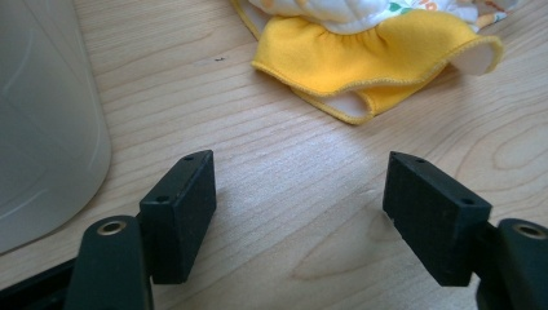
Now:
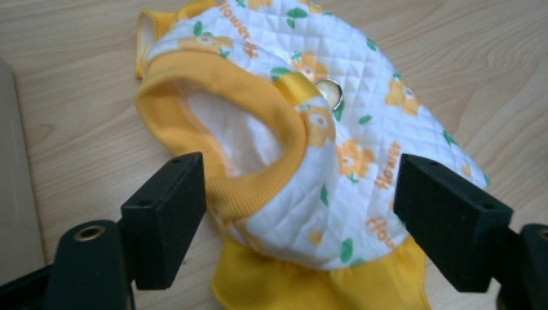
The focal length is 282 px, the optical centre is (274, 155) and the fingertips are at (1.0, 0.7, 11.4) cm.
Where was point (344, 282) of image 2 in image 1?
[397, 26]
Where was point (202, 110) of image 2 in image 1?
out of view
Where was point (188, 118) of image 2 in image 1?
out of view
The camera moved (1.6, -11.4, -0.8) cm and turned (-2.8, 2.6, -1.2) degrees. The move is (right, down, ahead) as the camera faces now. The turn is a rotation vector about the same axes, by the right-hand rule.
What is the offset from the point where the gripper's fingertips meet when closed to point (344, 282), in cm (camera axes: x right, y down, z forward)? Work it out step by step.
In image 1: (397, 26)
Lens distortion: small
With the camera's turn undone = (397, 26) rotated by (2.8, -2.6, 1.2) degrees = (388, 14)
Shift in y = 14 - 282 = -268 px
Pixels from centre = 14 - 155 = -141 px
Depth = (focal length * move down - pixels from centre * move ahead) / shift = (282 * (-11.4) - (-141) * (-0.8)) / (-268) = (-3214.8 - 112.8) / (-268) = -3327.6 / (-268) = 12.4 cm
Right of the camera = (x - centre x) * depth / focal length = (344 - 274) * 12.4 / 282 = 3.1 cm
Down from the camera = (y - centre y) * depth / focal length = (282 - 155) * 12.4 / 282 = 5.6 cm
From the fingertips = (right, down, depth) - fingertips = (3.1, 5.6, 12.4) - (1.0, 0.7, 11.4) = (2.1, 4.9, 1.0) cm
Between the fingers? no
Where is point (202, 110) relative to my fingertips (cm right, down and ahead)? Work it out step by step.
In image 1: out of view, so can't triangulate
Depth: about 16.8 cm
Right of the camera = (x - centre x) * depth / focal length = (202 - 274) * 16.8 / 282 = -4.3 cm
Down from the camera = (y - centre y) * depth / focal length = (110 - 155) * 16.8 / 282 = -2.7 cm
From the fingertips = (right, down, depth) - fingertips = (-4.3, -2.7, 16.8) - (1.0, 0.7, 11.4) = (-5.3, -3.4, 5.4) cm
Between the fingers? no
